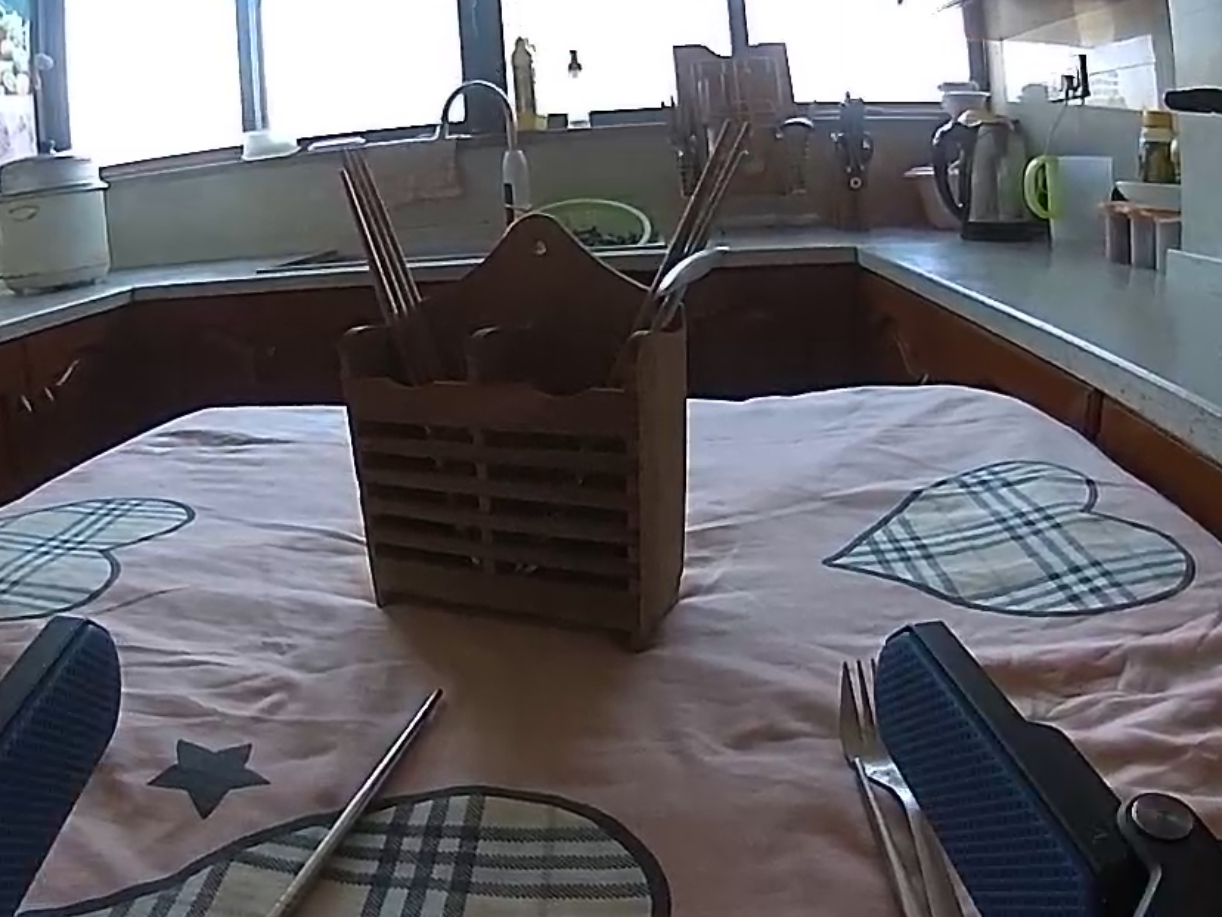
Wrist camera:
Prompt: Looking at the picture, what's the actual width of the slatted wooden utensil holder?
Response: ~15.8 centimetres

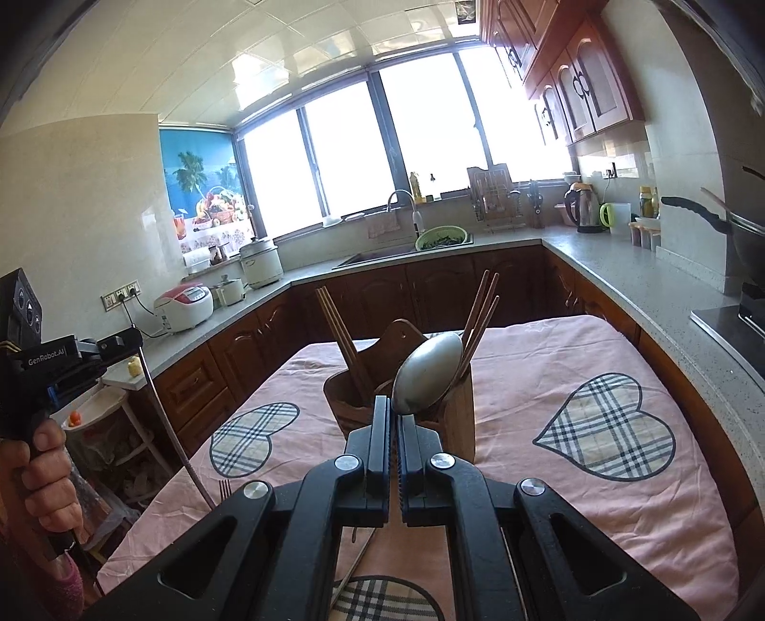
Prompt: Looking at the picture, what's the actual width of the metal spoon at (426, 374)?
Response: ~2.1 centimetres

